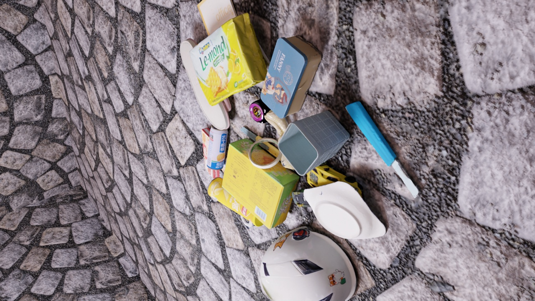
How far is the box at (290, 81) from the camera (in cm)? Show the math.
Endpoints: (305, 39), (275, 113)
Real size ≈ 17.1 cm
Apparent size = sqrt((305 - 275)^2 + (113 - 39)^2) = 80 px
Focal length ≈ 380 px
Distance = focal length * real size / apparent size = 380 * 17.1 / 80 = 81.2 cm
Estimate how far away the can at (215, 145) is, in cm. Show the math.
Endpoints: (219, 129), (214, 169)
Real size ≈ 12.2 cm
Apparent size = sqrt((219 - 214)^2 + (169 - 129)^2) = 40 px
Distance = focal length * real size / apparent size = 380 * 12.2 / 40 = 115.9 cm
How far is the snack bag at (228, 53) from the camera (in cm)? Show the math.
Endpoints: (196, 76), (259, 45)
Real size ≈ 17.4 cm
Apparent size = sqrt((259 - 196)^2 + (76 - 45)^2) = 70 px
Distance = focal length * real size / apparent size = 380 * 17.4 / 70 = 94.5 cm
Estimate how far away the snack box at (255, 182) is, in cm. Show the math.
Endpoints: (226, 158), (290, 207)
Real size ≈ 21.7 cm
Apparent size = sqrt((290 - 226)^2 + (207 - 158)^2) = 81 px
Distance = focal length * real size / apparent size = 380 * 21.7 / 81 = 101.8 cm
